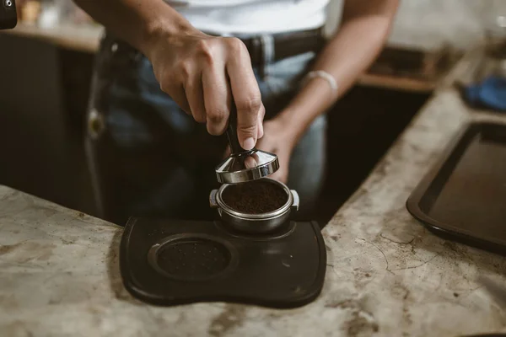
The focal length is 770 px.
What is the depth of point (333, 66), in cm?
101.2
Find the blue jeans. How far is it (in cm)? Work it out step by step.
Position in the image: (174, 142)
Opposite edges: (86, 141), (324, 136)
Apparent size = √((324 - 86)² + (141 - 136)²) = 238 px
Real size ≈ 31.2 cm
Depth = focal length × real size / apparent size = 770 × 31.2 / 238 = 100.9 cm
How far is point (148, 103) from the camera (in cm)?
97.8
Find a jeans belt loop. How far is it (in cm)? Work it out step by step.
Position in the image: (266, 54)
Opposite edges: (264, 78), (268, 34)
Apparent size = √((268 - 264)² + (78 - 34)²) = 44 px
Real size ≈ 5.5 cm
Depth = focal length × real size / apparent size = 770 × 5.5 / 44 = 96.2 cm
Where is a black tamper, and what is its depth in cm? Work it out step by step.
Position in the image: (244, 159)
Opposite edges: (230, 111), (256, 179)
Apparent size = √((256 - 230)² + (179 - 111)²) = 73 px
Real size ≈ 7.1 cm
Depth = focal length × real size / apparent size = 770 × 7.1 / 73 = 74.9 cm
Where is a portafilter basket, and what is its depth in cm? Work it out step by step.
Position in the image: (256, 218)
Opposite edges: (211, 206), (298, 209)
Apparent size = √((298 - 211)² + (209 - 206)²) = 87 px
Real size ≈ 8.5 cm
Depth = focal length × real size / apparent size = 770 × 8.5 / 87 = 75.2 cm
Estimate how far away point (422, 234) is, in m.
0.802
